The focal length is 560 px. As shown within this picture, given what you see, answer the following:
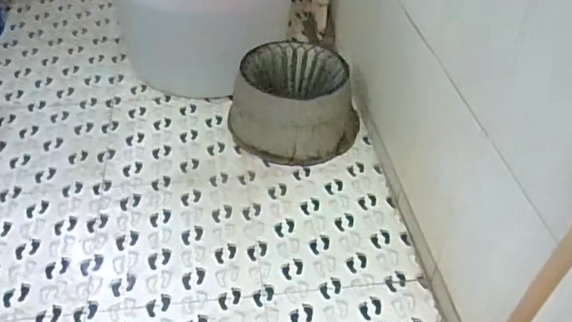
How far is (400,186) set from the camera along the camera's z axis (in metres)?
1.136

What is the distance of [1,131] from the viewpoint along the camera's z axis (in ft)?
4.179

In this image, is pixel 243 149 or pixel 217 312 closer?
pixel 217 312

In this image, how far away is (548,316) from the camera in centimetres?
64.5

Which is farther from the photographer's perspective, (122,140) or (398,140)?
(122,140)

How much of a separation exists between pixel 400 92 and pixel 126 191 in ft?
1.943

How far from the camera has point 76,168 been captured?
1.193m

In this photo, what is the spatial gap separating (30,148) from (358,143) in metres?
0.740

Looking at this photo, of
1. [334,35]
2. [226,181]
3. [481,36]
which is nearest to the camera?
[481,36]

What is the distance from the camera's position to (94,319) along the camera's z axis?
3.067 feet

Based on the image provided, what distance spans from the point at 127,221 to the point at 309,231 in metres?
0.359

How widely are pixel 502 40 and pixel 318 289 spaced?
528 mm

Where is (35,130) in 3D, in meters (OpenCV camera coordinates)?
(-0.576, -0.071, 1.283)

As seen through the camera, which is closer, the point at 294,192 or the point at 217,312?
the point at 217,312

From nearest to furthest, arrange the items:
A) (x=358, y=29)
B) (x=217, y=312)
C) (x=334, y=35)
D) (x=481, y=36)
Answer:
(x=481, y=36)
(x=217, y=312)
(x=358, y=29)
(x=334, y=35)

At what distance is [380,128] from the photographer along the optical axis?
4.019 feet

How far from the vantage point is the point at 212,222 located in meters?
1.100

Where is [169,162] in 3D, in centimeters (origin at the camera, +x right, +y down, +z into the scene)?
(-25.5, 0.2, 122.2)

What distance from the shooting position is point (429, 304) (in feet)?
3.207

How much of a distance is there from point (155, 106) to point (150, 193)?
298mm

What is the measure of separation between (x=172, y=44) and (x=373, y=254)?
0.709m

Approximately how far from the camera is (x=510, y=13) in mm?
683

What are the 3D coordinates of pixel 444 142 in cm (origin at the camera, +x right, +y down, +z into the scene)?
(26.0, -3.0, 91.2)
